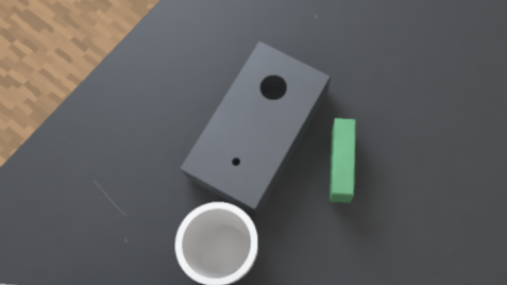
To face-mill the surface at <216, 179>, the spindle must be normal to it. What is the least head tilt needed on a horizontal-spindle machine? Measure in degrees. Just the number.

89

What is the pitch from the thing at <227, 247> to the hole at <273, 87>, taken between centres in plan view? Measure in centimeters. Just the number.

13.4

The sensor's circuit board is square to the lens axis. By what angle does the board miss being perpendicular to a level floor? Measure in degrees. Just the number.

73

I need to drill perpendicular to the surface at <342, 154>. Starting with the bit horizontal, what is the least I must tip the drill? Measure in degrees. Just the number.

90

